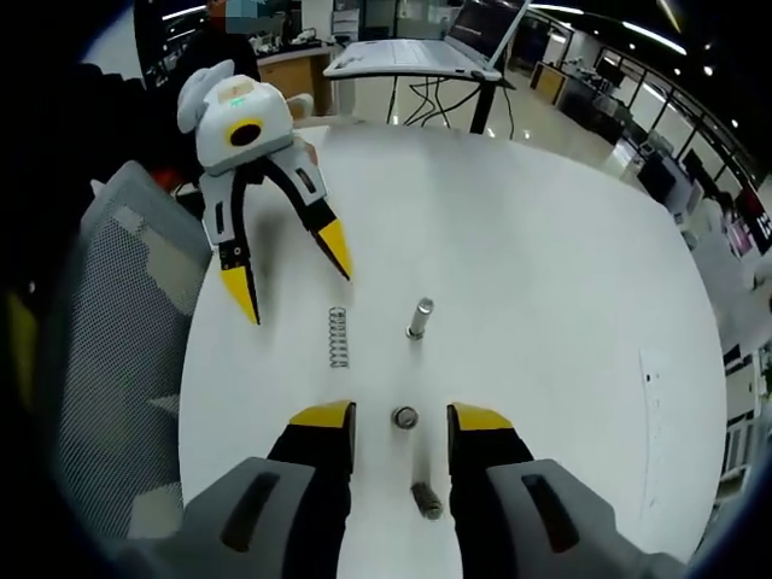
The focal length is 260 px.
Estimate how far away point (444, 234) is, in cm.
28.8
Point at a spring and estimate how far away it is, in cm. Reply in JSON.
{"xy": [339, 337], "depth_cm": 22.5}
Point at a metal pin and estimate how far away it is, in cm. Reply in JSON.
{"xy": [416, 328], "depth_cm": 21.3}
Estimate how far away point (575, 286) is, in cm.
27.1
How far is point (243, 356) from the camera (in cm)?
20.9
